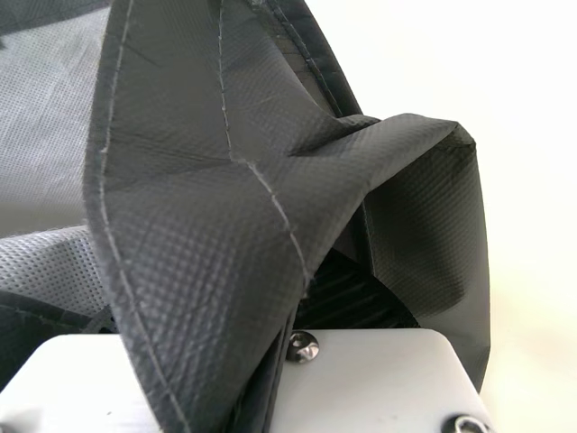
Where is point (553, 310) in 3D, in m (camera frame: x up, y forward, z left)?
(-0.088, 0.327, -0.246)

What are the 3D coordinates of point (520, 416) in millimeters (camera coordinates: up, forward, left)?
(-165, 289, -191)

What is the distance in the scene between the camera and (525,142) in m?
0.32

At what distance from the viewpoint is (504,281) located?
1.164 feet

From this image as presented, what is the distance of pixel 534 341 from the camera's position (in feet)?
1.04

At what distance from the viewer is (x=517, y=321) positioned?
1.083 ft

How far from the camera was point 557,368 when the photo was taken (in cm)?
30.0

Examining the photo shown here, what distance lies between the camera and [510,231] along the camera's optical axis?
383 mm

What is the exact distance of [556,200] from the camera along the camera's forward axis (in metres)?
0.35

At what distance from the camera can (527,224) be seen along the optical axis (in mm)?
382

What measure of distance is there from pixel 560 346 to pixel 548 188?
0.15 meters

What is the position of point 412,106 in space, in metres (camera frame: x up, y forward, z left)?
(0.115, 0.372, -0.130)

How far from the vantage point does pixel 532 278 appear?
34.8 centimetres

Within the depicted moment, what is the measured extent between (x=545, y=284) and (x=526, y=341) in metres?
0.06

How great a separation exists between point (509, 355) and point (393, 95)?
0.28m
